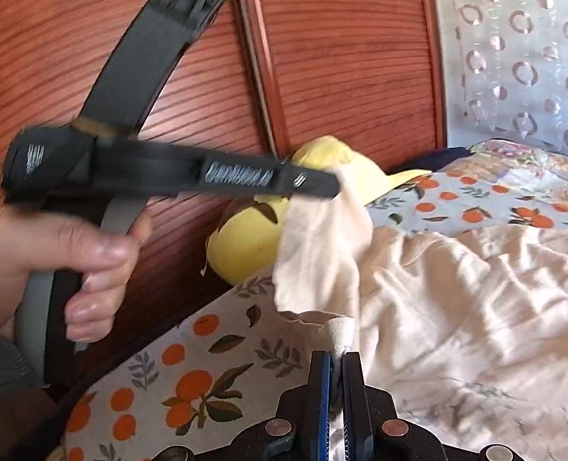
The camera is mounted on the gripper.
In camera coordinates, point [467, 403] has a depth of 5.8 inches.
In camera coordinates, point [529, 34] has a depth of 50.0 inches.
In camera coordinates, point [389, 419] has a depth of 3.0 inches.
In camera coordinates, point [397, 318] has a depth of 8.0 inches.
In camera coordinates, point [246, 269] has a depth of 23.8 inches.
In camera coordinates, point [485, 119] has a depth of 69.0 inches.
